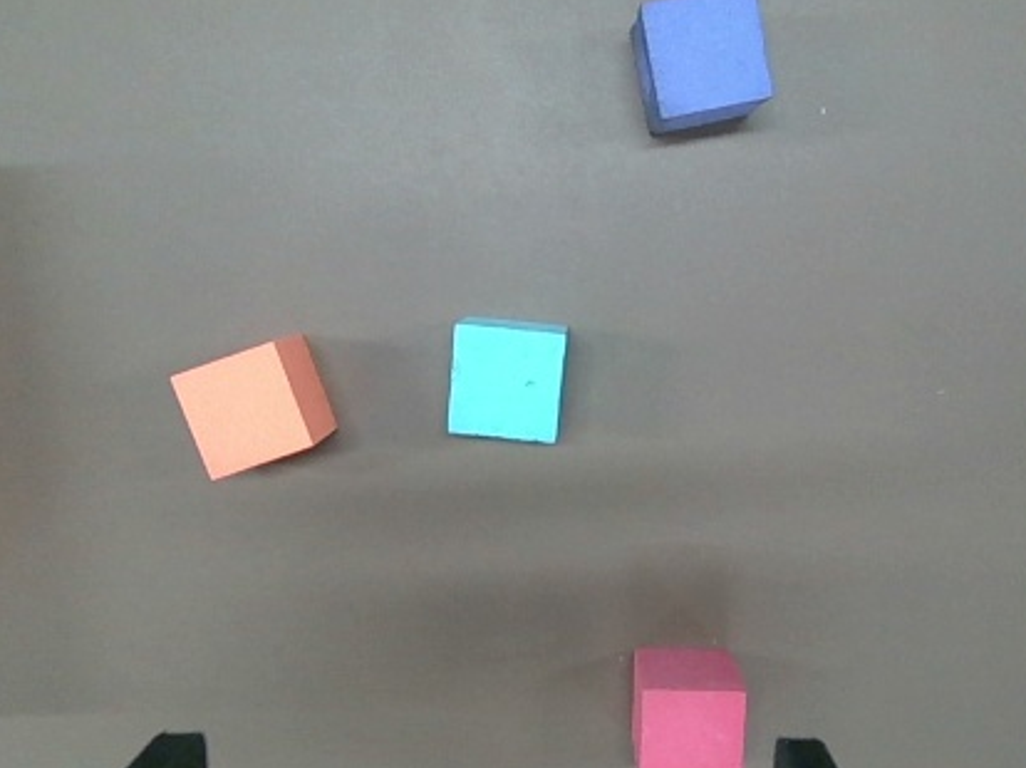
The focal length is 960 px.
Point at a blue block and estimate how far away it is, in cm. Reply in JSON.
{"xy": [506, 385], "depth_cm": 51.1}
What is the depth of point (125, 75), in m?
0.54
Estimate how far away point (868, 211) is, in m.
0.55
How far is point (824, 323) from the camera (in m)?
0.56
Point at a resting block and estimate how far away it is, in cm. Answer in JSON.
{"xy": [687, 714], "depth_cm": 53.7}
